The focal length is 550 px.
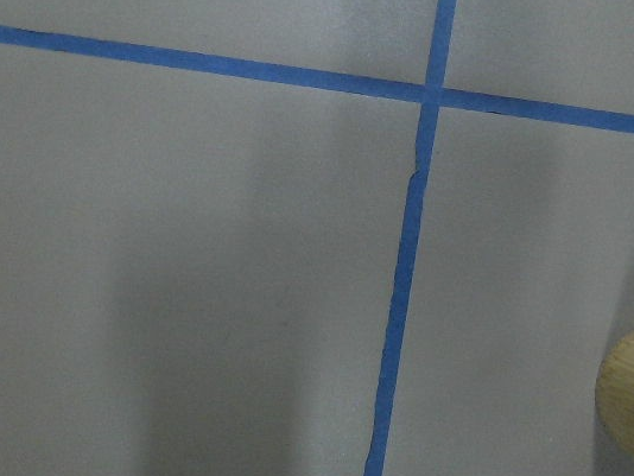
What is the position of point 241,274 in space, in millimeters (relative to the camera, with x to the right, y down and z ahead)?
(-42, 21, 311)

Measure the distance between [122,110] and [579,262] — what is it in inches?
10.60

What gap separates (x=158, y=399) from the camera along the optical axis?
1.033ft

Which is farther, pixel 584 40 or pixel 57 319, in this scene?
pixel 57 319

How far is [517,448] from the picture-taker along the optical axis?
0.303 m

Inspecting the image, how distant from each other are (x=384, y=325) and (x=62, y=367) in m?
0.184

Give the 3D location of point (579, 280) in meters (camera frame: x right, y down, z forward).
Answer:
(0.146, 0.024, 0.299)

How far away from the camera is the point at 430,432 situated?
1.003 ft

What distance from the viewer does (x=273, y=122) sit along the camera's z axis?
0.308 metres

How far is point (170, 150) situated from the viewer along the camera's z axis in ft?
1.024

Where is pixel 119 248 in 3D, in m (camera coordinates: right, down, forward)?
(-0.111, 0.006, 0.315)

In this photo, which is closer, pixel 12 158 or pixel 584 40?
pixel 584 40

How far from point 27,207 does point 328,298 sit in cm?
17.8

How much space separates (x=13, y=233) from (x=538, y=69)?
0.309 meters

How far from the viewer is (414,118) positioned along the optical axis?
0.303 m

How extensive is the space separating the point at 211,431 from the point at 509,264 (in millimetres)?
192

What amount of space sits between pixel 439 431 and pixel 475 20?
0.230 m

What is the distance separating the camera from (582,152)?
29.7 centimetres

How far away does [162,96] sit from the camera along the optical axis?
1.023 ft

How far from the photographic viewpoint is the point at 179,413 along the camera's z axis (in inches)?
12.38
